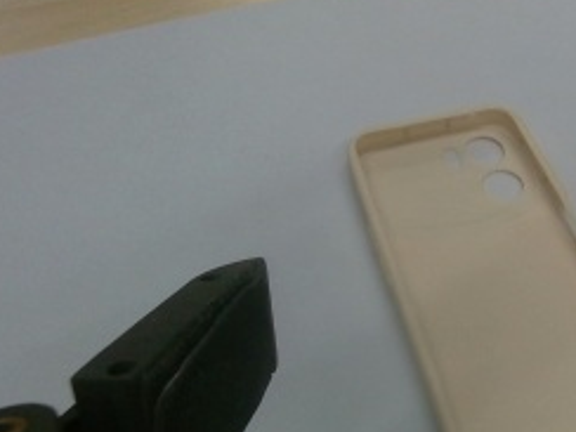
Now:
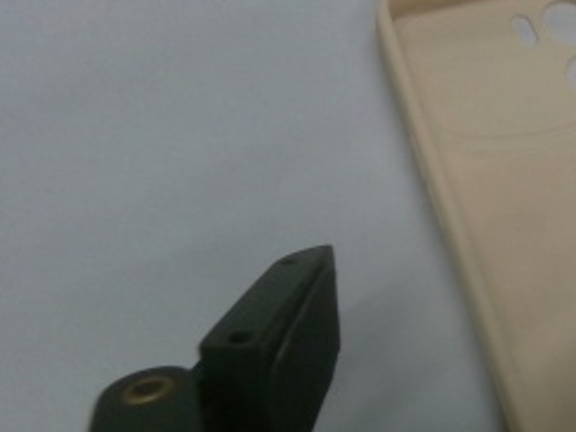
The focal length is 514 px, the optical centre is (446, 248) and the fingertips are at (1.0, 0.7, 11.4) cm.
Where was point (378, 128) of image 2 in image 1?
[347, 227]
